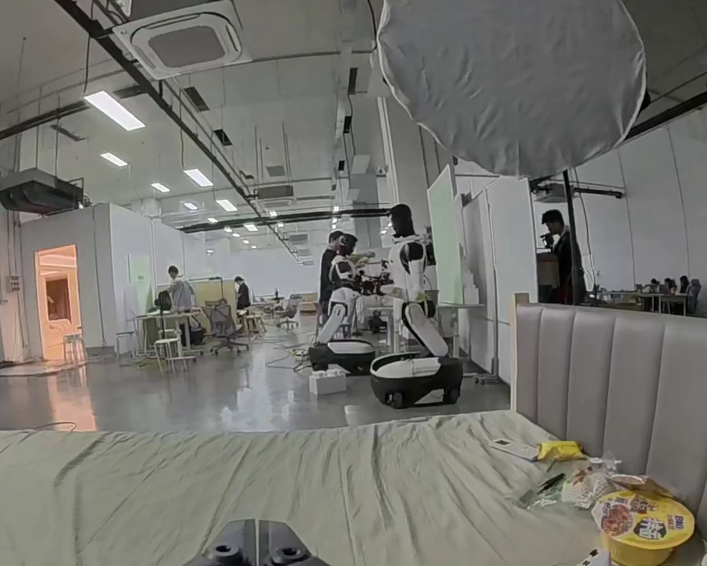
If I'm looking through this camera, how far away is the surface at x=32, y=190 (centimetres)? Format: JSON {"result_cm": 550.3}
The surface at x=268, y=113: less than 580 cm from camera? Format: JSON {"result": false}
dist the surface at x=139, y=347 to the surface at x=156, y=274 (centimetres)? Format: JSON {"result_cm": 156.5}
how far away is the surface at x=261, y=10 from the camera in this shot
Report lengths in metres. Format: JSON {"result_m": 5.220}
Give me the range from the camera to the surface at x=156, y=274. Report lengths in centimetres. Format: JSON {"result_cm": 733.7}
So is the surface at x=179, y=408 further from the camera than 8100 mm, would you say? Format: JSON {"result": false}
